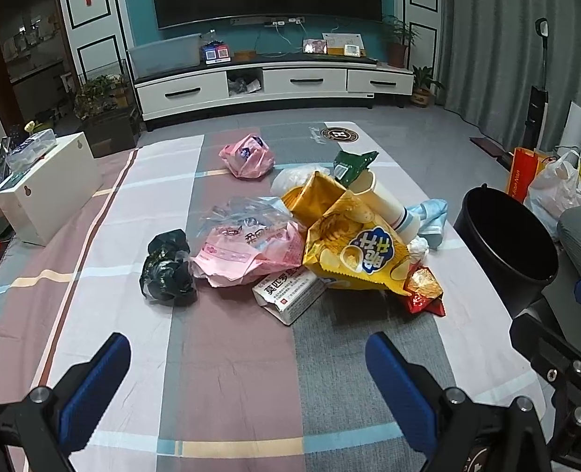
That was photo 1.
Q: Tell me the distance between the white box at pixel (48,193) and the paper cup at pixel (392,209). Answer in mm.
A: ~486 mm
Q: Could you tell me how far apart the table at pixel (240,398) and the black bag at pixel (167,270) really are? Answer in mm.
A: ~138 mm
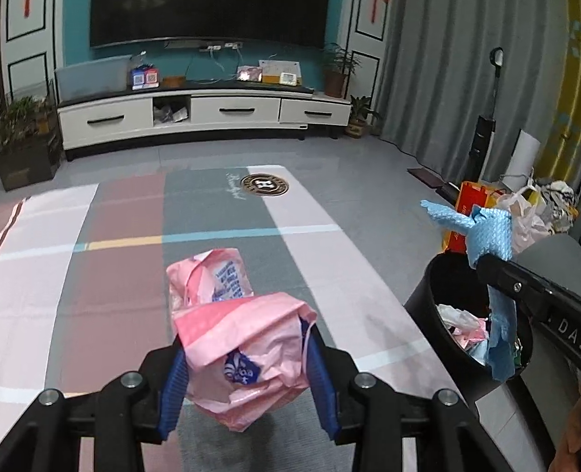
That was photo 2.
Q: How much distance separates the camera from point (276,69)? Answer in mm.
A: ~1906 mm
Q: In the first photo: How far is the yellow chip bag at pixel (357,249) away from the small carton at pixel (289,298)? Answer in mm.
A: ~83 mm
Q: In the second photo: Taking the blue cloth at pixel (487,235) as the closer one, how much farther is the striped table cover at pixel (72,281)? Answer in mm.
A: ~94 mm
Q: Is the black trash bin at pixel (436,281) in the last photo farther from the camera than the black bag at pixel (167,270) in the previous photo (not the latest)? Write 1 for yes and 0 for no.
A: 1
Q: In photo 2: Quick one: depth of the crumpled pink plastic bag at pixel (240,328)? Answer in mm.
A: ~94 mm
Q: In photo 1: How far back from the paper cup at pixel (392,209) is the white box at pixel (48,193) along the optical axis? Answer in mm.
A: ~51 mm
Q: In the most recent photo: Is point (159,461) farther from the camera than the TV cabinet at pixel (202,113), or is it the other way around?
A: the TV cabinet at pixel (202,113)
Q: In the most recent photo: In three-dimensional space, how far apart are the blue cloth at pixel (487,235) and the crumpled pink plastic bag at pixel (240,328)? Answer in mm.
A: ~167 mm
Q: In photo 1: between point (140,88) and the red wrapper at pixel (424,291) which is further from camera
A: point (140,88)
